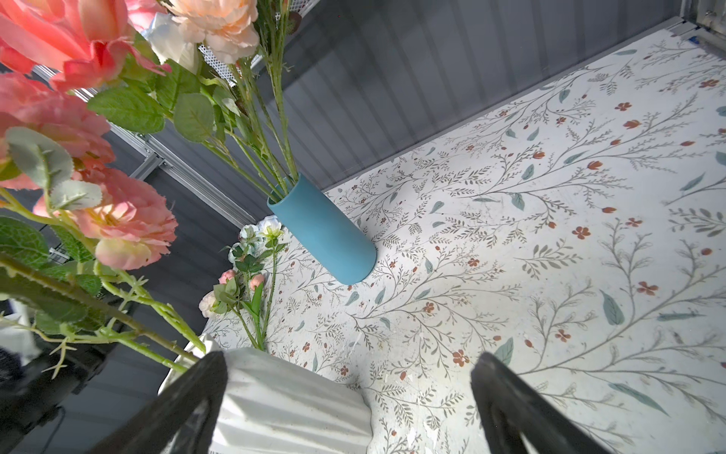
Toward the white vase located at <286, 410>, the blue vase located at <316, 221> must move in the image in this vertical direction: down.
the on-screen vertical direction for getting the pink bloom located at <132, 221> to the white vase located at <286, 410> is down
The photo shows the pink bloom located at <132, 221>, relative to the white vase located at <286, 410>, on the left.
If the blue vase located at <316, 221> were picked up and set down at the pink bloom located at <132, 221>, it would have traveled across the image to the left.
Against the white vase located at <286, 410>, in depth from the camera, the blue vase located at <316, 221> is farther.
